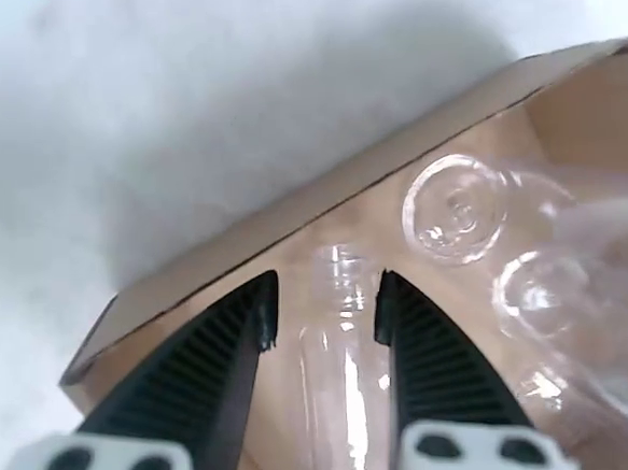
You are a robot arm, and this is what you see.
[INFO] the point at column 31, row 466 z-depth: 2.9 inches
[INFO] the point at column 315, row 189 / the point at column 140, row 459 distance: 3.7 inches
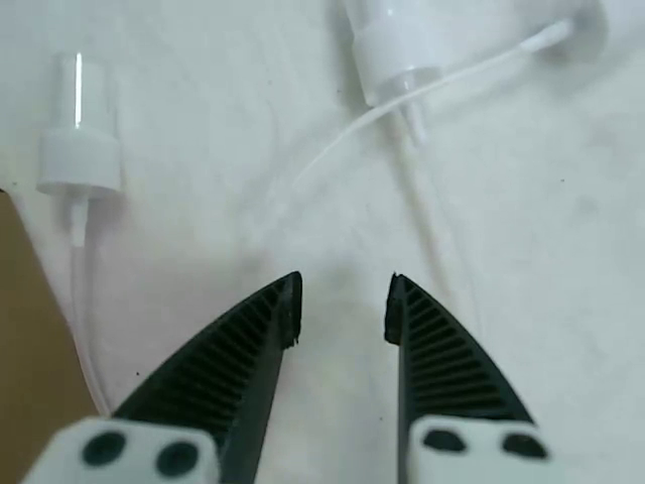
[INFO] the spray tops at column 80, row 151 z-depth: 5.3 inches
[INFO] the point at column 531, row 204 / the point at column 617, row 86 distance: 1.8 inches
